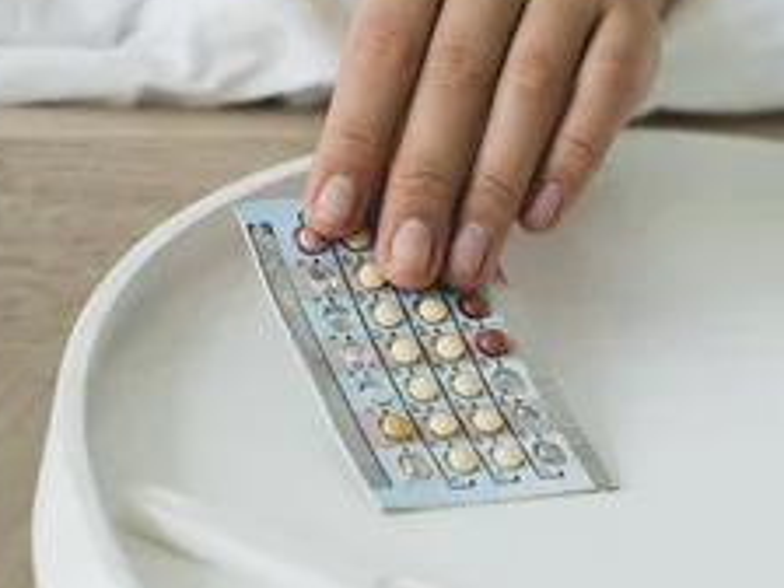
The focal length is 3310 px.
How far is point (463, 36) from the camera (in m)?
0.75
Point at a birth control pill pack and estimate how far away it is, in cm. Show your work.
Location: (418, 376)
Endpoints: (239, 218), (607, 491)
Size in pixels = √((607 − 239)² + (491 − 218)²) = 458 px
True size ≈ 9.5 cm
Distance = focal length × true size / size in pixels = 3310 × 9.5 / 458 = 68.7 cm
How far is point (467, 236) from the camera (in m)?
0.72
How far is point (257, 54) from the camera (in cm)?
81.4
